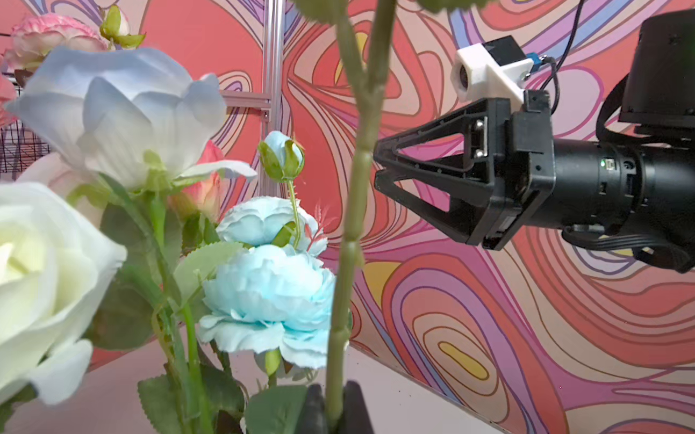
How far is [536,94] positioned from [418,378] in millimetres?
657

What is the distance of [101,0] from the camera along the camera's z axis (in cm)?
54.2

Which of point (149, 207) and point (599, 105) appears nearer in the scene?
point (149, 207)

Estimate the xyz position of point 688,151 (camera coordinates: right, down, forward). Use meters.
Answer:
(0.207, -0.038, 0.232)

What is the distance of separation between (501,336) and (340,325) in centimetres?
63.7

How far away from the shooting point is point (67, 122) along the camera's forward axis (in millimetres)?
124

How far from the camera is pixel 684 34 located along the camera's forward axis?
0.207m

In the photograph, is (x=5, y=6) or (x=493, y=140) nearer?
(x=493, y=140)

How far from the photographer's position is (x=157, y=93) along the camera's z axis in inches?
5.21

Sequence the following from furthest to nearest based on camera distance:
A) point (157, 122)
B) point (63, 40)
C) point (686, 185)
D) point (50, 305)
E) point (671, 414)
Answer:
point (671, 414) > point (63, 40) > point (686, 185) > point (157, 122) > point (50, 305)

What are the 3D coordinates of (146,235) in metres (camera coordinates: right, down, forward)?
(-0.082, 0.007, 0.142)

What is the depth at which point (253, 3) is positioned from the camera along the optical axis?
29.94 inches

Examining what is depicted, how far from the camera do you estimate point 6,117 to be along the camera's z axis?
0.266 m

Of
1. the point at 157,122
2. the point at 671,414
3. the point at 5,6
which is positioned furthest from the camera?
the point at 671,414

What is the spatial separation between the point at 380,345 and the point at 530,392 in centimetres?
28.5

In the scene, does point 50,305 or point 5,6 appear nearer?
point 50,305

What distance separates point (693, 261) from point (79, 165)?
1.103ft

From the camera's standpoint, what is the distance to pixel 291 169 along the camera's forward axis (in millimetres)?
223

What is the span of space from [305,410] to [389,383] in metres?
0.640

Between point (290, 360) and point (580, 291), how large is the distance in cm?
54.8

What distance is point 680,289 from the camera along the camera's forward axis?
498 millimetres

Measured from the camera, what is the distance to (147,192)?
14.6 cm

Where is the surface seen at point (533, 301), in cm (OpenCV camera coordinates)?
(29.1, 12.4, 59.6)
